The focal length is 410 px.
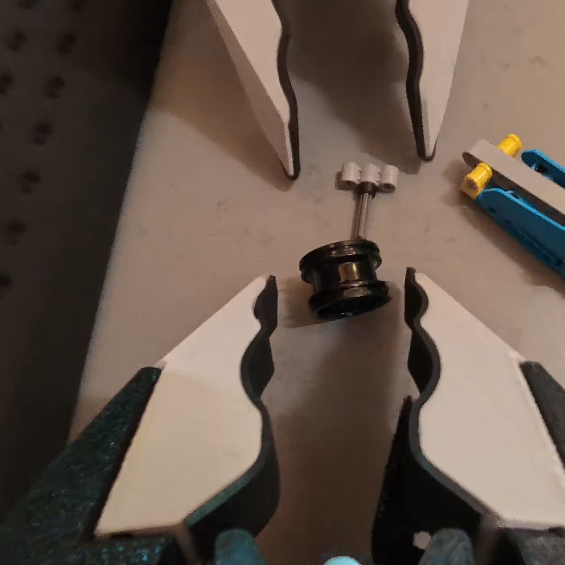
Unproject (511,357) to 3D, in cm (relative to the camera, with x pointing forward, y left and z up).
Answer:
(8.5, -5.2, -1.7)

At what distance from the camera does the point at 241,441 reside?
0.243 ft

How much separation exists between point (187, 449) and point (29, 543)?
0.02 meters

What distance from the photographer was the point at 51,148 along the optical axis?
0.19 metres

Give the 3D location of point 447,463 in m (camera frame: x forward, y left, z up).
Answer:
(0.064, -0.029, -0.031)

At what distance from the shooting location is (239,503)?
6.7 centimetres

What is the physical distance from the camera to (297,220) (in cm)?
17.9

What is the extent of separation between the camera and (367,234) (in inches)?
6.69

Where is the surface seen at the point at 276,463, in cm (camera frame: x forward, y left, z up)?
(7.7, 0.0, -3.5)

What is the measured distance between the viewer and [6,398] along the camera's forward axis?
0.17 metres

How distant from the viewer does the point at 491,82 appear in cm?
17.5

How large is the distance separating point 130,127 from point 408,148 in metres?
0.12

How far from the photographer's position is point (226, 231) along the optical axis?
0.18 m

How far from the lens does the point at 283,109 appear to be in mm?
156
